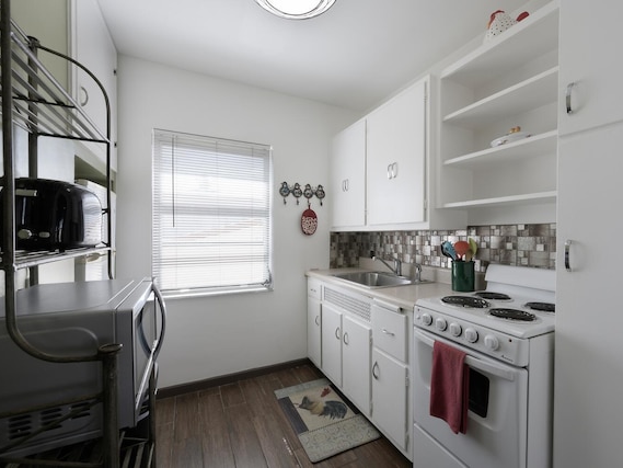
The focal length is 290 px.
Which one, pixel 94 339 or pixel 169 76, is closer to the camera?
pixel 94 339

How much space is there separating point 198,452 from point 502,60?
289 cm

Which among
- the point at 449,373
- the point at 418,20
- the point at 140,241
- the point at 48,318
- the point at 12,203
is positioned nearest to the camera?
the point at 12,203

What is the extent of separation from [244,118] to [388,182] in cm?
140

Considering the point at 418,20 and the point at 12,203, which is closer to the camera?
the point at 12,203

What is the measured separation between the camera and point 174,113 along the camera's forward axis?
92.8 inches

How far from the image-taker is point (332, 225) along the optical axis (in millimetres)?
2916

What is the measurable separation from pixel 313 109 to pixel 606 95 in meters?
2.31

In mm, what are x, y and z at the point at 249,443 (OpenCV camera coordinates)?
(-382, 1307, 1811)

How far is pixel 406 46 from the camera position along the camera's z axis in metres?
1.99

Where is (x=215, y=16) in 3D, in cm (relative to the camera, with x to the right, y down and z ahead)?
(-57, -131, 176)

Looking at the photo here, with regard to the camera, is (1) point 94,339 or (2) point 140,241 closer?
(1) point 94,339

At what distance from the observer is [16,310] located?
0.73 meters

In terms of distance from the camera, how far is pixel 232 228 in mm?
2577

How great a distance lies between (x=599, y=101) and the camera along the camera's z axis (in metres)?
0.91

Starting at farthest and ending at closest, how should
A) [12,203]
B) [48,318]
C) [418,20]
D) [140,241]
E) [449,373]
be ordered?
[140,241] > [418,20] > [449,373] > [48,318] > [12,203]

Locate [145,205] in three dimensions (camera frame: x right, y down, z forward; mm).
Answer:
(-1276, -219, 2288)

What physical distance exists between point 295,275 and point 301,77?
1.76m

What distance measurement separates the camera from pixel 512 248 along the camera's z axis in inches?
64.7

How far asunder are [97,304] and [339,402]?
6.36 feet

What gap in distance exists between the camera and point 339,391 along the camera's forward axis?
7.62 feet

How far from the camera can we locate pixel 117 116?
220cm

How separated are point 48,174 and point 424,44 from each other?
2.25 m
